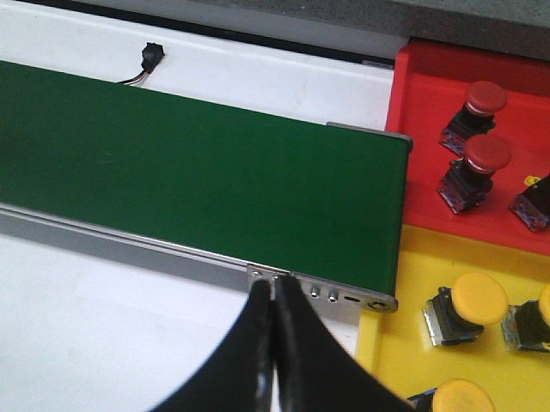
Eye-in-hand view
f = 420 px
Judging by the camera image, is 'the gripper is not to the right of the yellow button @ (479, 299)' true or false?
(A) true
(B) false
A
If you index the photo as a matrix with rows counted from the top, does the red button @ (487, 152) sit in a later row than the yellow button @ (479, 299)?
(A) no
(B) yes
A
